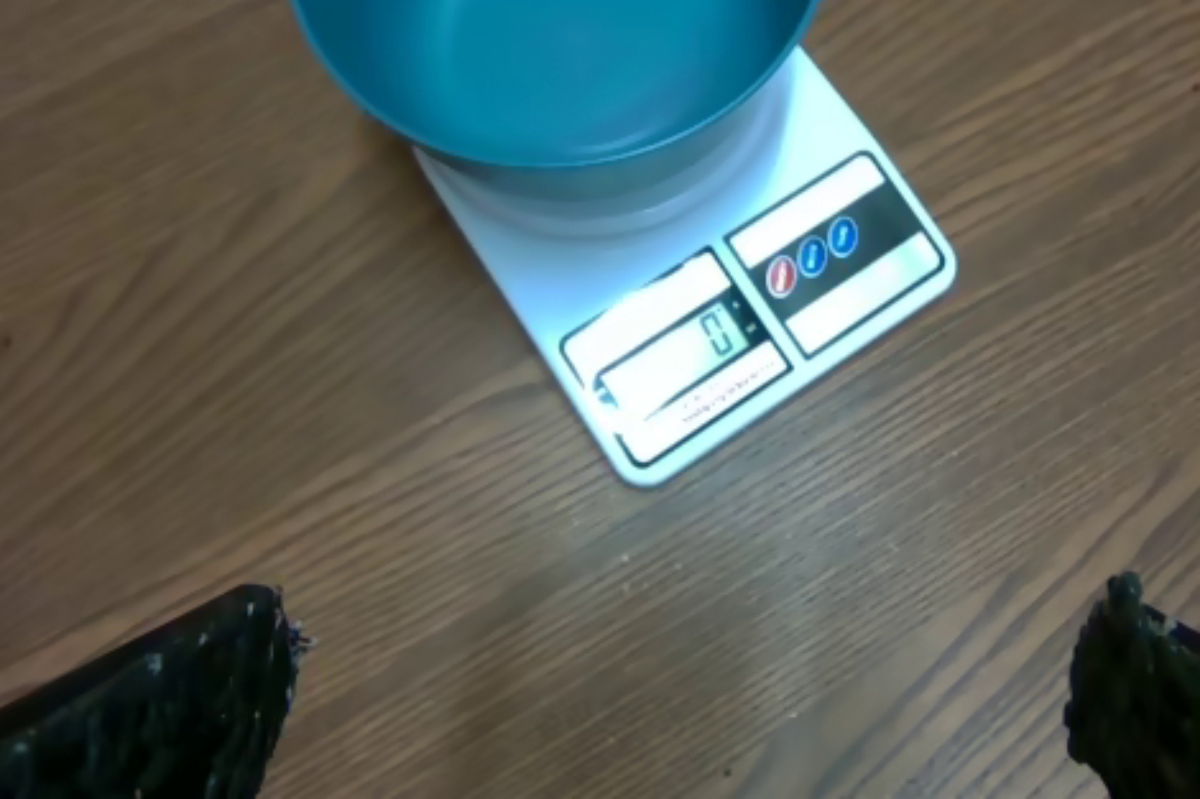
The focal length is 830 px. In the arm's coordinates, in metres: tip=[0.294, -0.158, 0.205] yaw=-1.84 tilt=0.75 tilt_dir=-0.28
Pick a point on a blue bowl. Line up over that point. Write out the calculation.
Blue bowl: pixel (550, 19)
Spot straight below the gripper: (686, 603)
Error right in the picture ≈ -0.055 m
Error up in the picture ≈ 0.210 m
Picture right, in the arm's axes = (cos(yaw), sin(yaw)) = (cos(-1.84), sin(-1.84)) = (-0.266, -0.964)
Picture up, in the arm's axes = (-sin(yaw), cos(yaw)) = (0.964, -0.266)
Move = error right × picture right + error up × picture up = -0.055 × (-0.266, -0.964) + 0.210 × (0.964, -0.266) = (0.217, -0.003) m
Target = tip + move = (0.294, -0.158) + (0.217, -0.003) = (0.511, -0.161) m
Distance to move = √(0.217² + (-0.003)²) = 0.217 m
Lined up already (within 0.02 m)? 0.217 ≥ 0.02, so no
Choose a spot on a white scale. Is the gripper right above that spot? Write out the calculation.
White scale: pixel (703, 289)
Spot straight below the gripper: (686, 603)
Error right in the picture ≈ 0.005 m
Error up in the picture ≈ 0.111 m
Picture right, in the arm's axes = (cos(yaw), sin(yaw)) = (cos(-1.84), sin(-1.84)) = (-0.266, -0.964)
Picture up, in the arm's axes = (-sin(yaw), cos(yaw)) = (0.964, -0.266)
Move = error right × picture right + error up × picture up = 0.005 × (-0.266, -0.964) + 0.111 × (0.964, -0.266) = (0.106, -0.034) m
Target = tip + move = (0.294, -0.158) + (0.106, -0.034) = (0.400, -0.192) m
Distance to move = √(0.106² + (-0.034)²) = 0.111 m
Lined up (within 0.02 m)? 0.111 ≥ 0.02, so no
